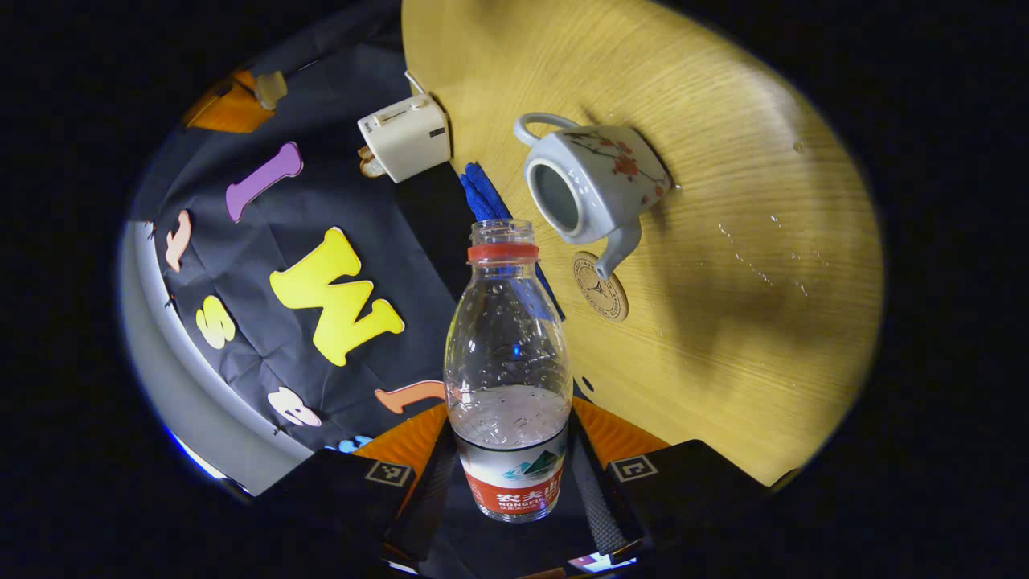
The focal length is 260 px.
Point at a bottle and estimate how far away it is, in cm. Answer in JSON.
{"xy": [505, 367], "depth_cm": 9.2}
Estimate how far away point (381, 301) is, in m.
0.588
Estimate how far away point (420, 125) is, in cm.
33.1
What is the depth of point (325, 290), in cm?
54.7
